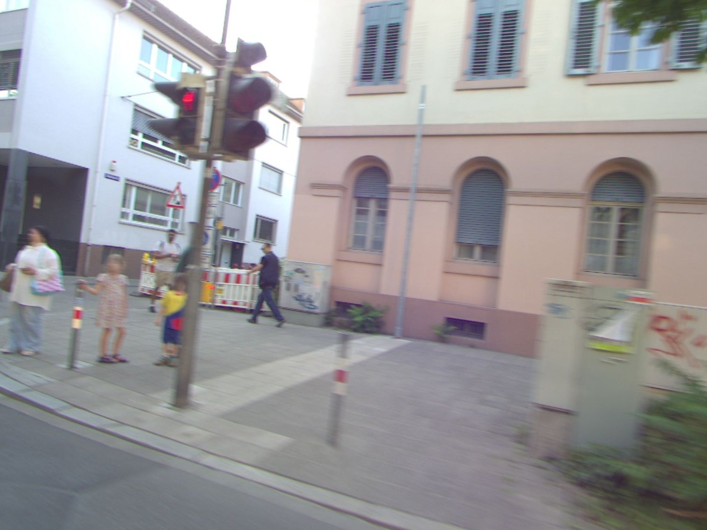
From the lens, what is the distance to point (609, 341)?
12.2 feet

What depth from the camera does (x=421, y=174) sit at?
33.4 feet

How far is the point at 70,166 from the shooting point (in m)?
17.9

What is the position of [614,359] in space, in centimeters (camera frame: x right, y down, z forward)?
(218, 76, 370)

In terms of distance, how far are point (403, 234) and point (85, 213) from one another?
14.2 meters

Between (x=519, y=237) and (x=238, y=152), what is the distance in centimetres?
646

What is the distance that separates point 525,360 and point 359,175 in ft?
18.4

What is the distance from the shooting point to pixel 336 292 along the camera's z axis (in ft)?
35.6

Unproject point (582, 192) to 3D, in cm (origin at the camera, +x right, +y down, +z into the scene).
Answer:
(446, -135, 871)

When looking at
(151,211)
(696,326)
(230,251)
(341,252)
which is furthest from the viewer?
(230,251)

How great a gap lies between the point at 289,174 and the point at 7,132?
1546cm

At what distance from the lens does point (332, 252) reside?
435 inches

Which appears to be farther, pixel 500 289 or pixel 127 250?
pixel 127 250

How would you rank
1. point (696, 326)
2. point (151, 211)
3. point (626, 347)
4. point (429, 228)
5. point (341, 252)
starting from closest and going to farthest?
1. point (626, 347)
2. point (696, 326)
3. point (429, 228)
4. point (341, 252)
5. point (151, 211)

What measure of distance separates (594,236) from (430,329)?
390 cm

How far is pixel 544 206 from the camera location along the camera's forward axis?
8994 millimetres

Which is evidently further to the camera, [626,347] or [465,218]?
[465,218]

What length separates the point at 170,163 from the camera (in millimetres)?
21955

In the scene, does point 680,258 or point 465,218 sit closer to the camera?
point 680,258

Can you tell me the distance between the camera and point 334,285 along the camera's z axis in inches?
441

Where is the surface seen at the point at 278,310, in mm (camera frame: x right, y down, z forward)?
(-1595, 933, 9947)

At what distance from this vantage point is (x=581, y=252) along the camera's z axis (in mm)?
8908

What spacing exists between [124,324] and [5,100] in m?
15.8
